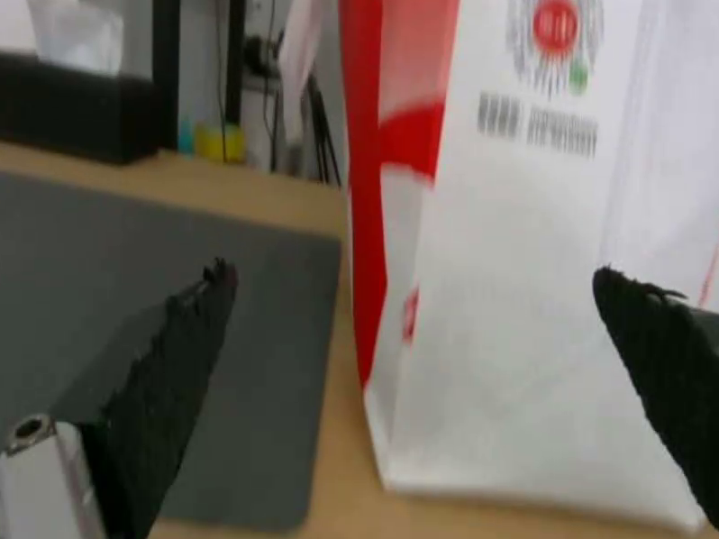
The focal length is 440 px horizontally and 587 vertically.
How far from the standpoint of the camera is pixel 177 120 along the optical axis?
0.99 metres

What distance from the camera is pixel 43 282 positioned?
356 mm

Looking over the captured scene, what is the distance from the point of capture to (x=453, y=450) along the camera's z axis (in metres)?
0.23

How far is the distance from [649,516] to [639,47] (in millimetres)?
183

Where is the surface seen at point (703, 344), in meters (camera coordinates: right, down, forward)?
(0.068, 0.011, 0.085)

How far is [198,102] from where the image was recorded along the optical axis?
3.604 ft

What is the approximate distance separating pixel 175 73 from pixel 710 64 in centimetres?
94.3

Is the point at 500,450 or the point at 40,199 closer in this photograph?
the point at 500,450

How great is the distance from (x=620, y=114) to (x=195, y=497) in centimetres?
23.7

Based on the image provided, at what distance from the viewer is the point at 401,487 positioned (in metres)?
0.23

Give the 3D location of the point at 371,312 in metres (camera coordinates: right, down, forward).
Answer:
(0.007, 0.018, 0.252)

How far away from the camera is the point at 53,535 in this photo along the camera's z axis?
6.1cm

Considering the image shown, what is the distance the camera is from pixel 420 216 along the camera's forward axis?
21.1 centimetres

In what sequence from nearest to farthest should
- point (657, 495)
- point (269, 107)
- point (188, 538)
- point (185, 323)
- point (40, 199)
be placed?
1. point (185, 323)
2. point (188, 538)
3. point (657, 495)
4. point (40, 199)
5. point (269, 107)

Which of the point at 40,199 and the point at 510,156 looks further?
the point at 40,199

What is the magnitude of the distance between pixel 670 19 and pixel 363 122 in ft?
0.47

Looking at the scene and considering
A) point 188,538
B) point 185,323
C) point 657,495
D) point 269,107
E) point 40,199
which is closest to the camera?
point 185,323

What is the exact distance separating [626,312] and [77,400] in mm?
119

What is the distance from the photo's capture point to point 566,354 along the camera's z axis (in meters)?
0.21

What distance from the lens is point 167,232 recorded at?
0.47m

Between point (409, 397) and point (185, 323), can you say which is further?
point (409, 397)

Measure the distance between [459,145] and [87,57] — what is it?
670 mm

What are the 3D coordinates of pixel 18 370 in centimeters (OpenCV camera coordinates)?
(-20.3, 4.6, 27.5)
